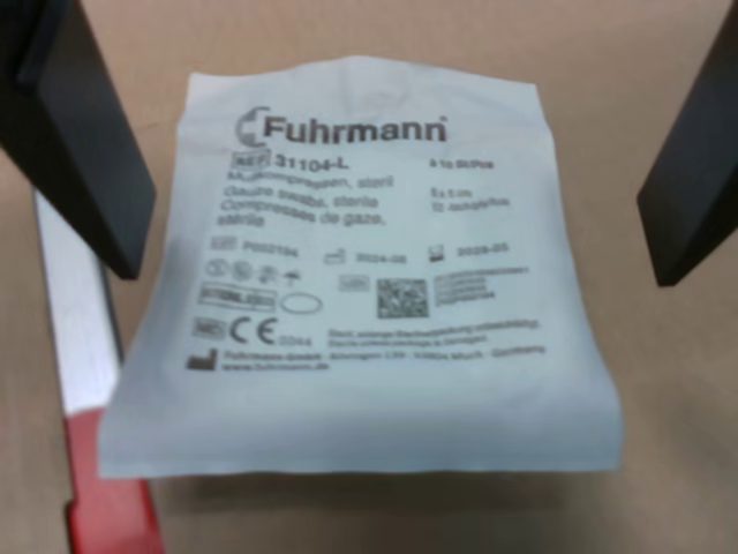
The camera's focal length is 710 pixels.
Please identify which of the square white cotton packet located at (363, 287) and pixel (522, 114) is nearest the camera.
The square white cotton packet located at (363, 287)

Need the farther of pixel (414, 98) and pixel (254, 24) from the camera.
Pixel (254, 24)

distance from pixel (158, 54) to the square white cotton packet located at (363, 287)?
126 mm

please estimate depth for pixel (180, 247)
121 mm

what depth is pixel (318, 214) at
125 mm

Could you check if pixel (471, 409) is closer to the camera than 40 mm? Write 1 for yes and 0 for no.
0

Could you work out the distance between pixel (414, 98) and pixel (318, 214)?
32 mm

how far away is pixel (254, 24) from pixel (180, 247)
118 mm

